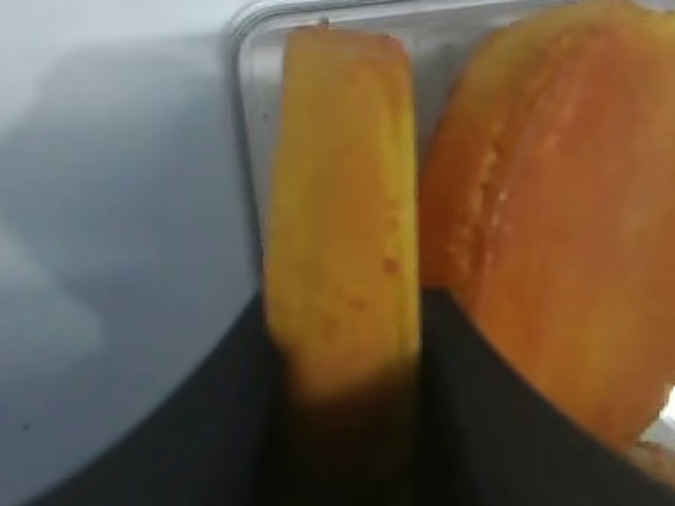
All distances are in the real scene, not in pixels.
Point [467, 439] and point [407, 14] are 121 millimetres apart.
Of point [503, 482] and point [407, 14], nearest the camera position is point [503, 482].
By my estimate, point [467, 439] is 81 millimetres from the camera.
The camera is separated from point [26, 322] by 188 millimetres.
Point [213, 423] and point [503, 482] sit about 28 millimetres from each other.
